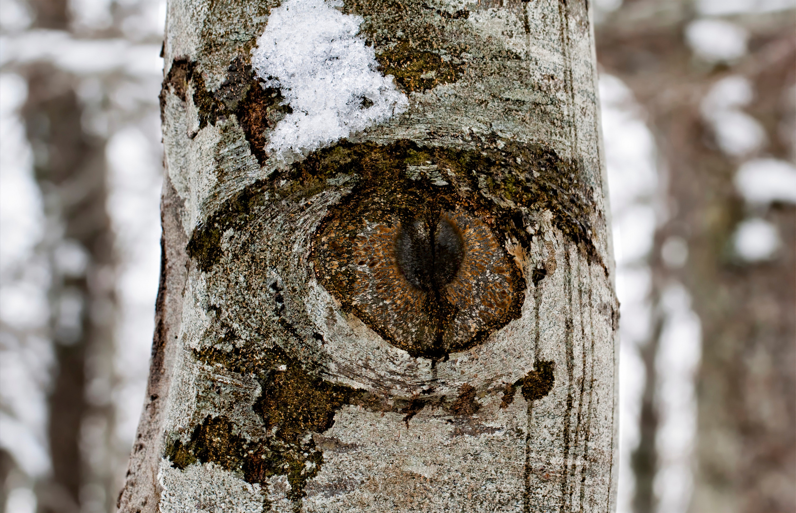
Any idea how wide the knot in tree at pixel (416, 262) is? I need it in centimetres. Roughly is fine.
10cm.
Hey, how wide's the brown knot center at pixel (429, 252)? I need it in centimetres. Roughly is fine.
3cm.
